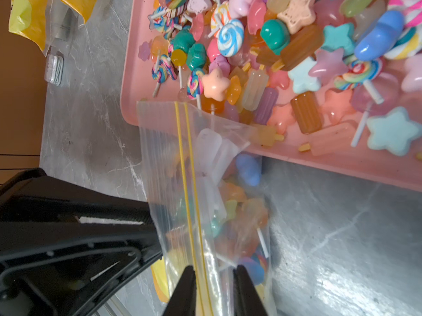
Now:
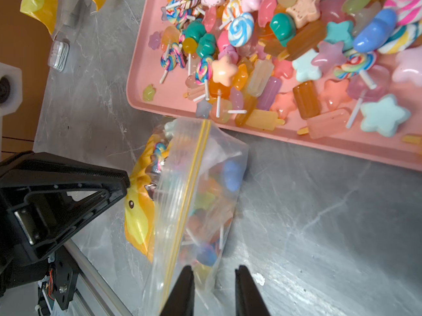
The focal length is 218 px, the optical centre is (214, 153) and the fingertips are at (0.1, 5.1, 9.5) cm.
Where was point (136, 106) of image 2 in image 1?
[131, 121]
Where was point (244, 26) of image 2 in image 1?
[233, 34]
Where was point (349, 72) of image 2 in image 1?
[352, 83]
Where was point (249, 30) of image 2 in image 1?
[239, 38]
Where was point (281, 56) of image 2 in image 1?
[275, 66]
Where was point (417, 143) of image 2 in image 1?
out of view
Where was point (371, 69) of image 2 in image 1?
[377, 78]
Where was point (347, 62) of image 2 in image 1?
[348, 71]
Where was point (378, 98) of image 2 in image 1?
[386, 111]
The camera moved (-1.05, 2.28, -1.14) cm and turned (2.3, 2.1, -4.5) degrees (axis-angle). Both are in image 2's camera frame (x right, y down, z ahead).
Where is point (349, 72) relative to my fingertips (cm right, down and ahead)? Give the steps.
In image 1: (352, 83)
Lens distortion: small
With the camera's turn undone = (352, 83) rotated by (-2.3, -2.1, 4.5) degrees = (344, 104)
Parallax in y = 104 - 72 = 32 px
Pixels from centre = 104 - 153 = -49 px
Depth = (focal length · move down - pixels from centre · move ahead) / parallax = (218 · 2.28 - (-49) · (-1.14)) / 32 = (497.04 - 55.86) / 32 = 441.18 / 32 = 13.8 cm
Right of the camera ≈ 8.6 cm
Down from the camera ≈ -4.8 cm
Offset = (right, down, depth) - fingertips = (8.6, -4.8, 13.8) - (0.1, 5.1, 9.5) = (8.5, -9.9, 4.3) cm
Between the fingers? no
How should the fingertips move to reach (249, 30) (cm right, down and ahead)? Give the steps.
In image 1: (239, 38)
Lens distortion: small
With the camera's turn undone = (239, 38) rotated by (-2.3, -2.1, 4.5) degrees = (239, 51)
Parallax in y = 51 - 30 = 21 px
Pixels from centre = 51 - 153 = -102 px
Depth = (focal length · move down - pixels from centre · move ahead) / parallax = (218 · 2.28 - (-102) · (-1.14)) / 21 = (497.04 - 116.28) / 21 = 380.76 / 21 = 18.1 cm
Right of the camera ≈ 2.9 cm
Down from the camera ≈ -9.5 cm
Offset = (right, down, depth) - fingertips = (2.9, -9.5, 18.1) - (0.1, 5.1, 9.5) = (2.8, -14.6, 8.6) cm
Between the fingers? no
